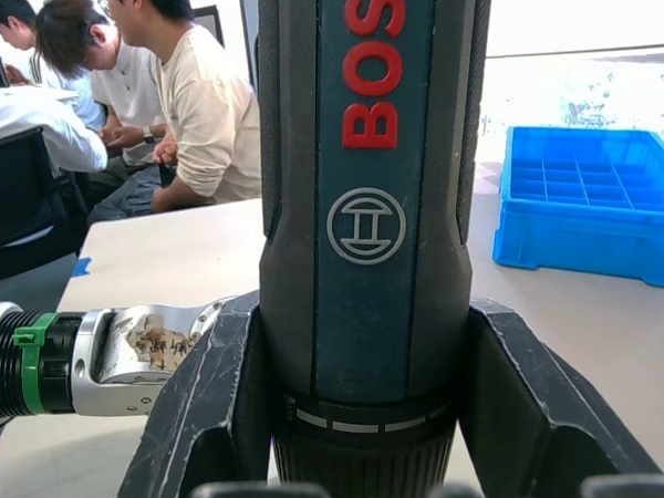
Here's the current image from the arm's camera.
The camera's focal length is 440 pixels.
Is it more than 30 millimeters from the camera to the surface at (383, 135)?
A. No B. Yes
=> B.
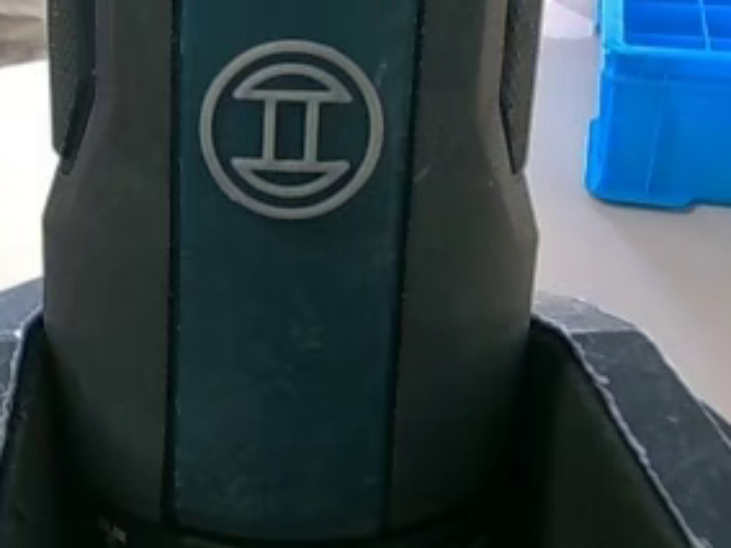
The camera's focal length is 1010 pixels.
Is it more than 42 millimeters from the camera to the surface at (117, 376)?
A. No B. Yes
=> B.
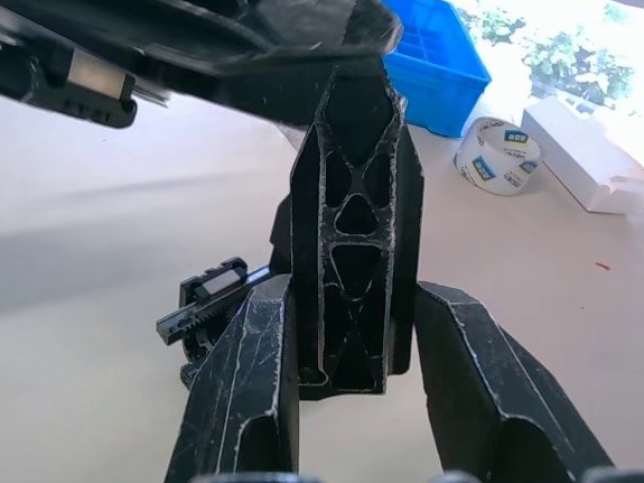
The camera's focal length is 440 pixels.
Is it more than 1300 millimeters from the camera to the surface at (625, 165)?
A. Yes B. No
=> B.
